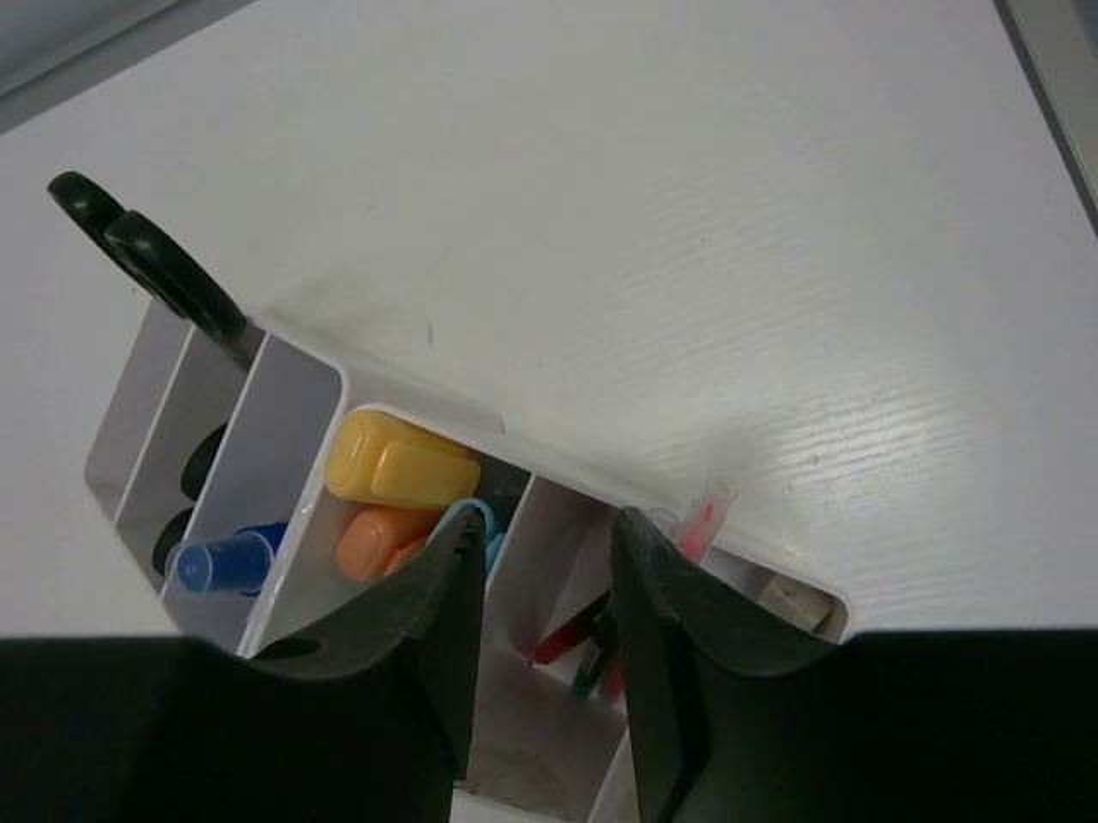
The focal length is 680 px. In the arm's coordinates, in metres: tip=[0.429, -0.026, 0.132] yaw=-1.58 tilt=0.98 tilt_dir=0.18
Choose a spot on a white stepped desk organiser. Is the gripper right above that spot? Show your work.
White stepped desk organiser: pixel (551, 750)
Spot straight below the gripper: (642, 508)
Gap right in the picture ≈ -0.023 m
Gap up in the picture ≈ -0.079 m
Picture right, in the arm's axes = (cos(yaw), sin(yaw)) = (cos(-1.58), sin(-1.58)) = (-0.009, -1.000)
Picture up, in the arm's axes = (-sin(yaw), cos(yaw)) = (1.000, -0.009)
Move = gap right × picture right + gap up × picture up = -0.023 × (-0.009, -1.000) + (-0.079) × (1.000, -0.009) = (-0.079, 0.024) m
Target = tip + move = (0.429, -0.026) + (-0.079, 0.024) = (0.350, -0.002) m
Distance to move = √((-0.079)² + 0.024²) = 0.083 m
Lined up (within 0.02 m)? 0.083 ≥ 0.02, so no
